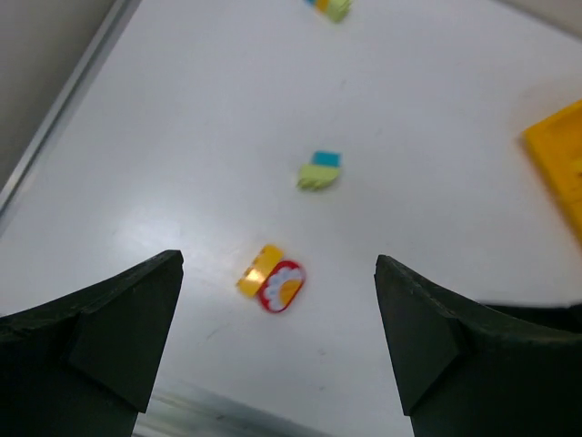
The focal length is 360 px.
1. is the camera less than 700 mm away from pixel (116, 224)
Yes
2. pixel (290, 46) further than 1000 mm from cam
No
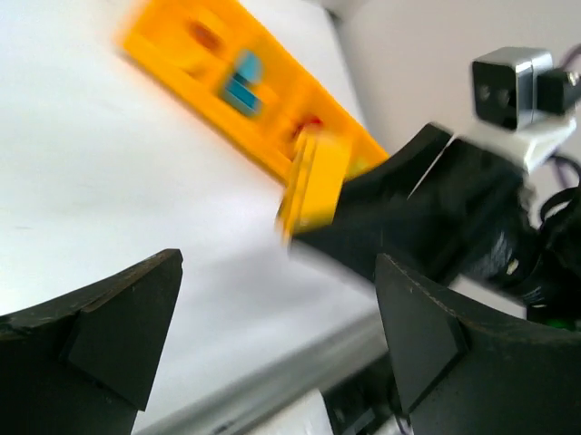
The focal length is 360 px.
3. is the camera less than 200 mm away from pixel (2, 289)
No
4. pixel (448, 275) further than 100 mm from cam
Yes
